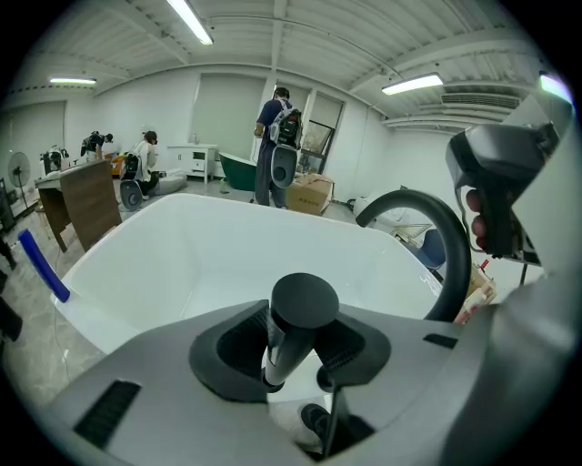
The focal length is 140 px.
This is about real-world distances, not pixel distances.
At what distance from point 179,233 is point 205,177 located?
251.0 centimetres

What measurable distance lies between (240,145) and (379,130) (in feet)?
11.629

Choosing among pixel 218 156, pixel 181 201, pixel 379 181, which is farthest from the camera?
pixel 379 181

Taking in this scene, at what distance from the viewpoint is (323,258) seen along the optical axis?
2.766ft

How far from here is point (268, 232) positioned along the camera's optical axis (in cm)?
75.4

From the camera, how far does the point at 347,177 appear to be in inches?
130.97

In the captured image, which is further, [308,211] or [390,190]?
[390,190]

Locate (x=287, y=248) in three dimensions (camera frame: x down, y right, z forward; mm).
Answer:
(83, 4, 797)

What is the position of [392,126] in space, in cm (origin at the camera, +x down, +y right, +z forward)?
(-270.4, 263.5, 237.7)

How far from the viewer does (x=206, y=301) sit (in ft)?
2.067

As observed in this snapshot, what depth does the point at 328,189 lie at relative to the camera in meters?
2.127

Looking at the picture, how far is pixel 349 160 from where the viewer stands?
3100mm

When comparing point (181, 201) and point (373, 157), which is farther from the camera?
point (373, 157)

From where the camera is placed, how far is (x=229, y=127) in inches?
97.16

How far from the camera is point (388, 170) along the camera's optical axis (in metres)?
2.886

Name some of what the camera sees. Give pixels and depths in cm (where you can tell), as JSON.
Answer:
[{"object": "white bathtub", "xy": [172, 265], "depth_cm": 54.9}, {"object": "curved black faucet", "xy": [452, 255]}, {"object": "blue stick", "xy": [40, 265]}]

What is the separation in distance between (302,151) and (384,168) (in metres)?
2.257

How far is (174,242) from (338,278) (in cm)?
103.1
